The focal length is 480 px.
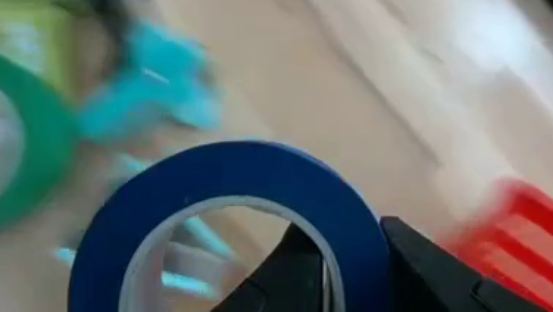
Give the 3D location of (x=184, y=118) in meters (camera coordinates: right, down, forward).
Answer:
(-0.037, -0.015, 0.201)

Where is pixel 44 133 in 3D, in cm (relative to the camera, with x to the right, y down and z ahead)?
(-7.6, -0.7, 16.3)

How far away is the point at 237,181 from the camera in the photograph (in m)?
0.088

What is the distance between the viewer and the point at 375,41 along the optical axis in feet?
0.774

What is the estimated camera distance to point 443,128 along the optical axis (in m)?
0.230

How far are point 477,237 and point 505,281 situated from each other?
2.2 centimetres

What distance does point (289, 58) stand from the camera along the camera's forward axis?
22.3 cm

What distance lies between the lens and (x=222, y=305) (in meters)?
0.068

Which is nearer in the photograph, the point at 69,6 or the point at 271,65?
the point at 69,6

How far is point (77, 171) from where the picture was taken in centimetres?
18.9

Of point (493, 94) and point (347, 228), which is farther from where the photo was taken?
point (493, 94)

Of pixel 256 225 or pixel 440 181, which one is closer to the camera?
pixel 256 225

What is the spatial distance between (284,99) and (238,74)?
0.023 metres

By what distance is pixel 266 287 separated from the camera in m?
0.072

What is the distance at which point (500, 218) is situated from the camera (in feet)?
0.574

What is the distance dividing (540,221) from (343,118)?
0.094m

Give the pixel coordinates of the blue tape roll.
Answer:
(231, 275)
